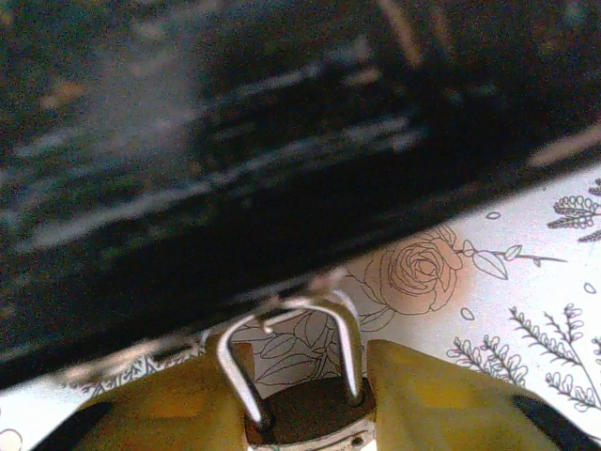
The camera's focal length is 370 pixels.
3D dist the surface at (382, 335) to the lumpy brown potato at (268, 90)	not in this picture
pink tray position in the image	no pink tray in this image
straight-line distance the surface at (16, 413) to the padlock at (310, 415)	8 centimeters
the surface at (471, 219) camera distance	11 centimeters
